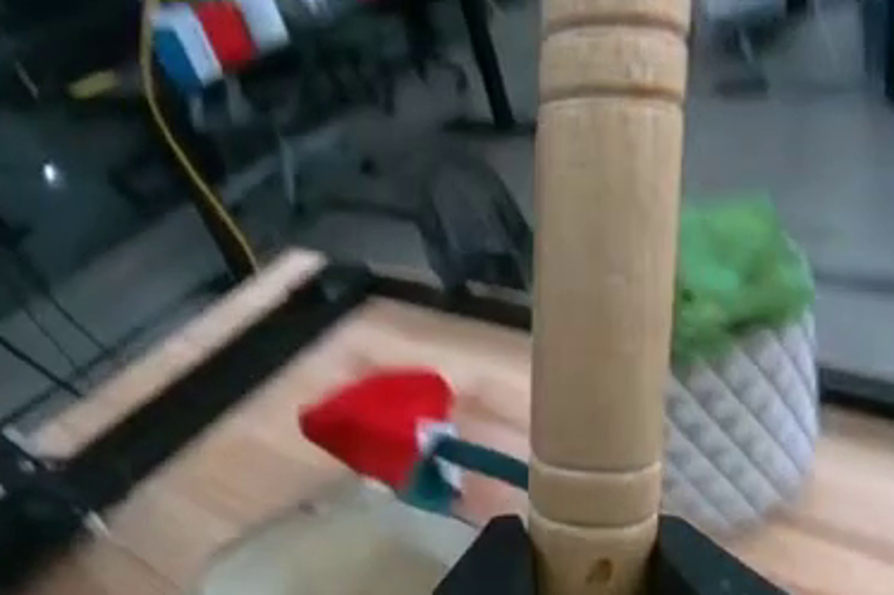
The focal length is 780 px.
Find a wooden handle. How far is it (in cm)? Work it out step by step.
Location: (613, 22)
Endpoints: (533, 312), (669, 319)
Apparent span = sqrt((669 - 533)**2 + (319 - 312)**2) = 136 px
Real span ~ 1.6 cm
Distance from the camera = focal length * real span / apparent span = 780 * 1.6 / 136 = 9.2 cm
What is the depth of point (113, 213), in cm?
370.3
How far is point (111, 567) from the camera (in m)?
0.549
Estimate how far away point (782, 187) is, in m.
2.594
